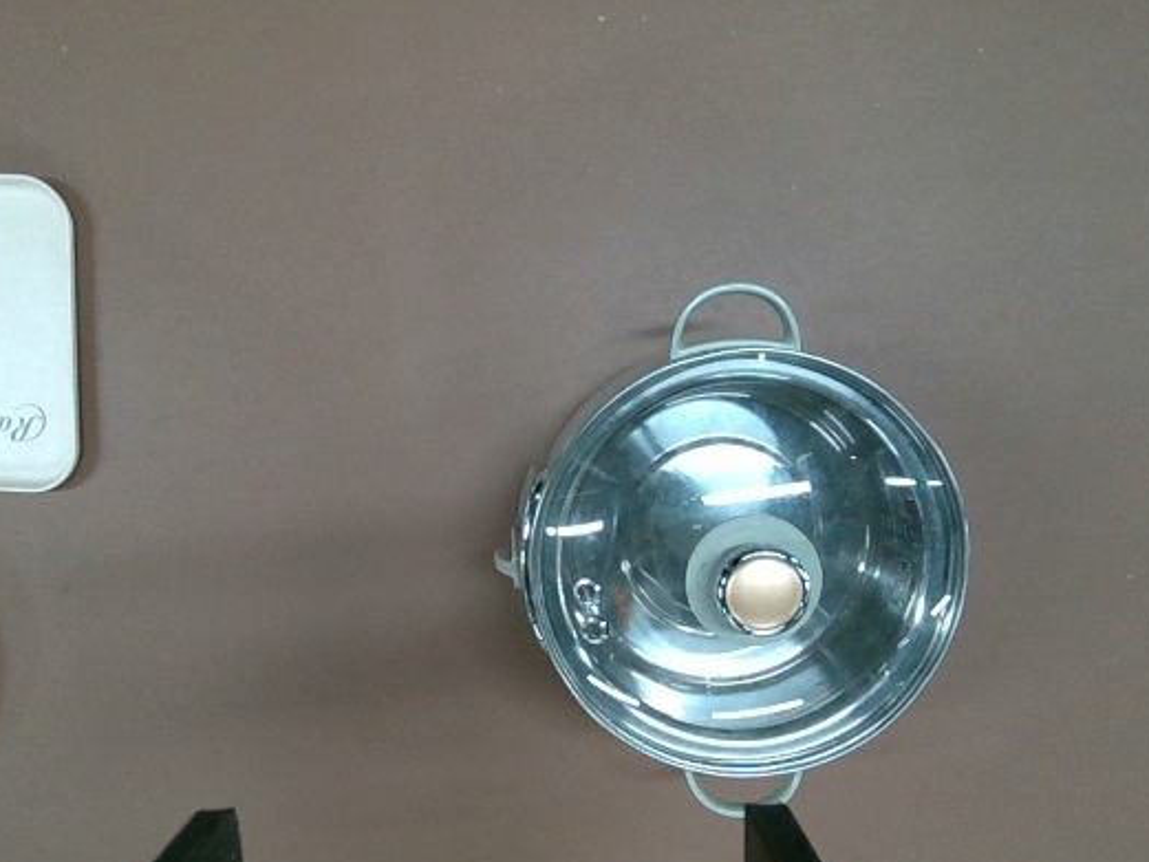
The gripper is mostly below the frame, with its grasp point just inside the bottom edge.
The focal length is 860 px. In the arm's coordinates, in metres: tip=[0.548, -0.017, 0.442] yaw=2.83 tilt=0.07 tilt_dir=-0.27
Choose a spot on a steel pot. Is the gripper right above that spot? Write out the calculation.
Steel pot: at (737, 552)
Spot straight below the gripper: (566, 544)
Gap right in the image ~ 0.090 m
Gap up in the image ~ 0.006 m
Image right, in the arm's axes = (cos(yaw), sin(yaw)) = (cos(2.83), sin(2.83)) = (-0.952, 0.307)
Image up, in the arm's axes = (-sin(yaw), cos(yaw)) = (-0.307, -0.952)
Move = gap right * image right + gap up * image up = 0.090 * (-0.952, 0.307) + 0.006 * (-0.307, -0.952) = (-0.088, 0.022) m
New position = tip + move = (0.548, -0.017) + (-0.088, 0.022) = (0.460, 0.005) m
Distance to move = sqrt((-0.088)**2 + 0.022**2) = 0.091 m
Lined up (within 0.02 m)? 0.091 >= 0.02, so no
